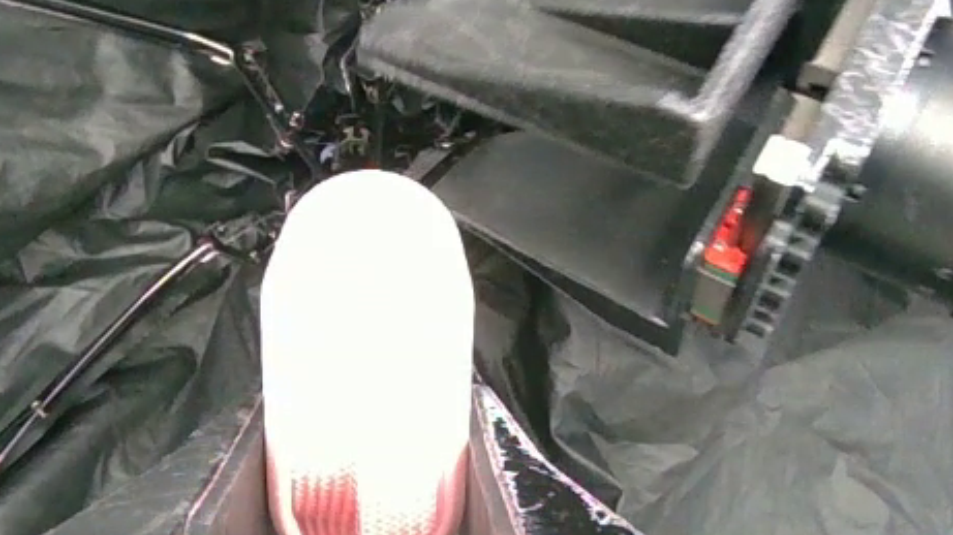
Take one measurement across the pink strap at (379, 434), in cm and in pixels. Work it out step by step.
Physical size ≈ 2.6 cm
Edge pixels: (265, 434), (470, 434)
Size in the image = 470 - 265 = 205 px
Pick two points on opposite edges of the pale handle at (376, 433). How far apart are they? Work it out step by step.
Physical size ≈ 2.6 cm
Edge pixels: (265, 433), (468, 433)
Size in the image = 468 - 265 = 203 px
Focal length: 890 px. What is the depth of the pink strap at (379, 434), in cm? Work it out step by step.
Depth = focal length × physical size / size in the image = 890 × 2.6 / 205 = 11.3 cm
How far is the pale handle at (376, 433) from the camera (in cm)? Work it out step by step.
Depth = focal length × physical size / size in the image = 890 × 2.6 / 203 = 11.4 cm
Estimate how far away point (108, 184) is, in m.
0.284
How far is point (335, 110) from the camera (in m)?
0.290
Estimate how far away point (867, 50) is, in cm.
16.3
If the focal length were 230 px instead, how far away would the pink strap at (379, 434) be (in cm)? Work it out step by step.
Depth = focal length × physical size / size in the image = 230 × 2.6 / 205 = 2.9 cm
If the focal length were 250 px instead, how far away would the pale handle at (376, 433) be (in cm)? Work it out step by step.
Depth = focal length × physical size / size in the image = 250 × 2.6 / 203 = 3.2 cm
